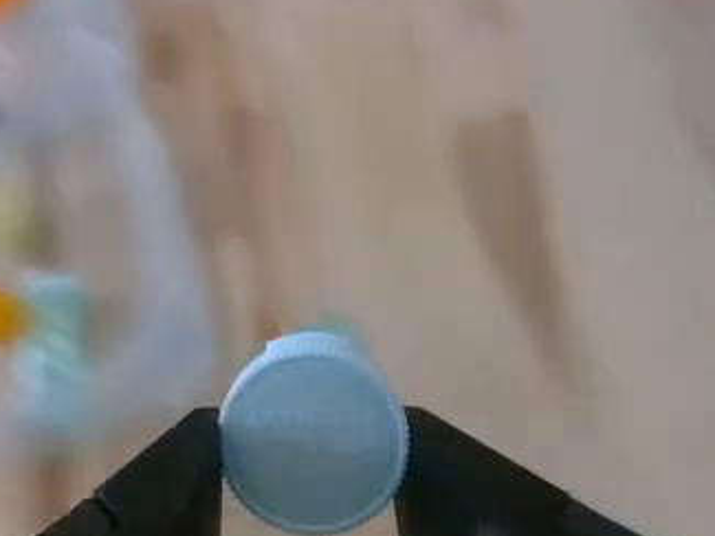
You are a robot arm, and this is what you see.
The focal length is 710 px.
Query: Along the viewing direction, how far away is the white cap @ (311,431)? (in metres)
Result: It's about 0.093 m away.
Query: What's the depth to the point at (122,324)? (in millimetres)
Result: About 306 mm from the camera.
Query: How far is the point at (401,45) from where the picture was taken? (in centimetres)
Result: It's about 34.0 cm away.
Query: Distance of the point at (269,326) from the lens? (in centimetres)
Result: Around 29.2 cm.
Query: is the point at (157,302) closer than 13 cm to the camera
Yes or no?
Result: no
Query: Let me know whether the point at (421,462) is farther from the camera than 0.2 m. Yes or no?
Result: no
